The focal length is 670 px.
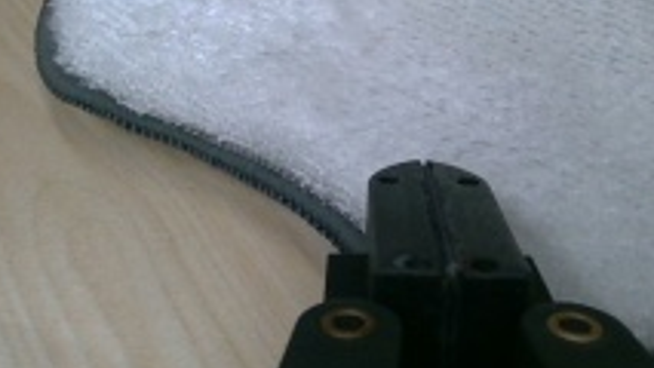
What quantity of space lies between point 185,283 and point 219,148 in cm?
2.8

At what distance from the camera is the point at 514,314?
0.246 feet

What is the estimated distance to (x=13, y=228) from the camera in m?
0.146

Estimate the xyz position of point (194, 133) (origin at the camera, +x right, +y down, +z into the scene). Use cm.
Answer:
(-2.8, -1.1, 14.2)

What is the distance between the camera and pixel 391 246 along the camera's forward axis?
82mm

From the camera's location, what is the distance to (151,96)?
14.7cm

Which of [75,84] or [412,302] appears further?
[75,84]

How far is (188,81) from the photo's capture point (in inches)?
5.77

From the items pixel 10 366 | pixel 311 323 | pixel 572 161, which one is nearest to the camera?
pixel 311 323

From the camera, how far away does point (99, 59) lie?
15.4cm

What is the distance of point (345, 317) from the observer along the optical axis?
0.073 metres

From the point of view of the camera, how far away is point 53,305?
136 mm

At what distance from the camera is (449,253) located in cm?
8.0

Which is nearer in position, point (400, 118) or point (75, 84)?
point (400, 118)

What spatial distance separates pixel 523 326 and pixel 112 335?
8.8cm

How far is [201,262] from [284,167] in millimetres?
27

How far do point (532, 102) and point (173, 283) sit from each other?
7.7 cm

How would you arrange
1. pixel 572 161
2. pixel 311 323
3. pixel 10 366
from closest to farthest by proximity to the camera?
1. pixel 311 323
2. pixel 572 161
3. pixel 10 366

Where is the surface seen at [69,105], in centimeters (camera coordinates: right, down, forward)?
(-6.0, -1.8, 15.7)

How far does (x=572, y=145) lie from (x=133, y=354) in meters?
0.089

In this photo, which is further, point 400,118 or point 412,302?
point 400,118

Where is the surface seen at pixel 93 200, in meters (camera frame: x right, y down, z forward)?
(-0.050, 0.004, 0.145)

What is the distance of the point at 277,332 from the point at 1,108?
0.293 feet
